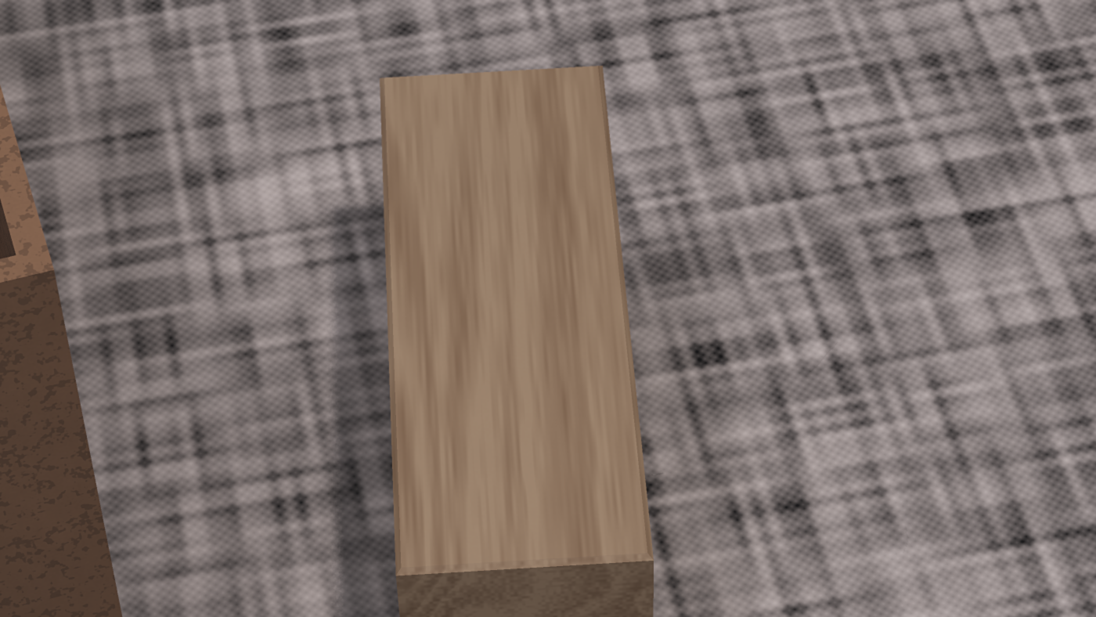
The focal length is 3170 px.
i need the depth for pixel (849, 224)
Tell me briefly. Somewhere near 877 millimetres.
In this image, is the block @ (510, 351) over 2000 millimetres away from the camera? No.
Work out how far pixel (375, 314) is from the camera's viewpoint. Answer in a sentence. It's 858 millimetres away.
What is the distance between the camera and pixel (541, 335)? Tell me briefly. 745 millimetres.
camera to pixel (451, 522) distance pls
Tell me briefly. About 707 millimetres.
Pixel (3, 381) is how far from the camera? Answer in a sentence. I'd say 654 millimetres.
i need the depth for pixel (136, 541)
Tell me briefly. Roughly 806 millimetres from the viewpoint.
